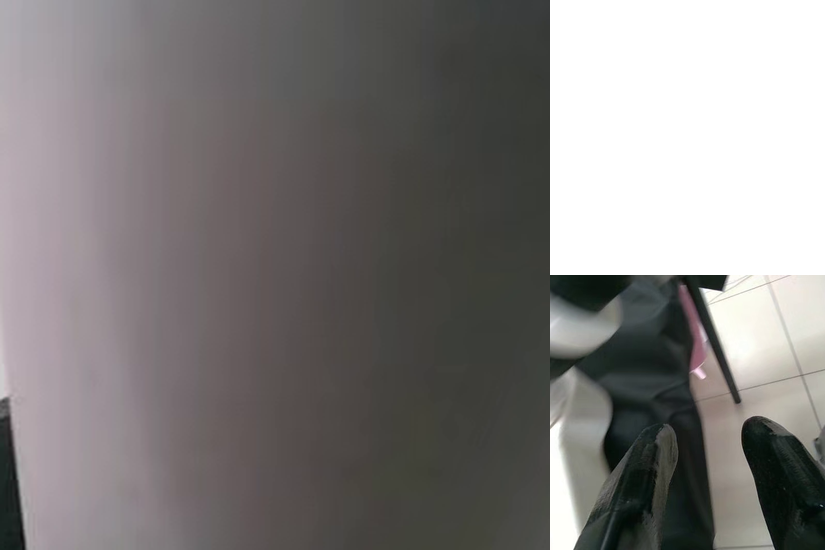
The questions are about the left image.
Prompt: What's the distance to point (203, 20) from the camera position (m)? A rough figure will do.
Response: It's roughly 0.04 m from the lens.

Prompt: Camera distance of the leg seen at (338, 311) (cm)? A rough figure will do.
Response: Looks like 5 cm.

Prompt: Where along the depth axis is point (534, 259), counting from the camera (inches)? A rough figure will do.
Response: Somewhere near 2 in.

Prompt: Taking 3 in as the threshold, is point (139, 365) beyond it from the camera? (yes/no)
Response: No.

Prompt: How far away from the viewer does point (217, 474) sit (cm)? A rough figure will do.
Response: I'd estimate 5 cm.

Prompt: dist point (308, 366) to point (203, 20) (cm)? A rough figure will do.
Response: It comes to 2 cm.

